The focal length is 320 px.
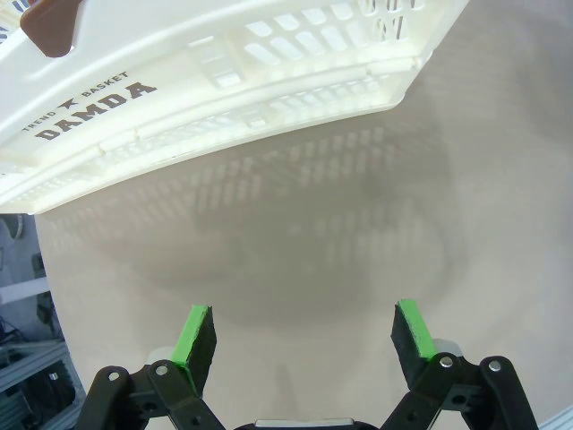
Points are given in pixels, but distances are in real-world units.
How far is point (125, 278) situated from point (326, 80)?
234mm

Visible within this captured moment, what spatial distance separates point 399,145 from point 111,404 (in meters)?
0.245

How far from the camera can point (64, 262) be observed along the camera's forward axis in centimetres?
27.4

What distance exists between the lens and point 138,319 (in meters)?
0.266

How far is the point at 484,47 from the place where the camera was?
0.749 ft

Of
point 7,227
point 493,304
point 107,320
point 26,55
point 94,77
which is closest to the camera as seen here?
point 26,55

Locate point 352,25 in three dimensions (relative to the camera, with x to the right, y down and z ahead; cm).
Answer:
(2.8, -8.1, 11.5)

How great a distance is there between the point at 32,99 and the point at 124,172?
159mm

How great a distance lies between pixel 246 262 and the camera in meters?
0.254

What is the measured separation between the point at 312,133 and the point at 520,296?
0.234m

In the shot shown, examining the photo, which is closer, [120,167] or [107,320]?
[120,167]

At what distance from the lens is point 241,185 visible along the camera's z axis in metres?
0.253

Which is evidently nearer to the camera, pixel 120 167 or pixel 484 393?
pixel 484 393

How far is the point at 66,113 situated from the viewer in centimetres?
12.6

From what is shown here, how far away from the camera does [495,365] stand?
8.1 centimetres

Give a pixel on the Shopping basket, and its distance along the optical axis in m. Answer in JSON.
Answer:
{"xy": [224, 81], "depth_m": 0.146}

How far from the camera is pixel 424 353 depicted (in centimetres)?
9.7

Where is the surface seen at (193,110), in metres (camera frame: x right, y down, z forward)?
(-0.049, -0.059, 0.162)
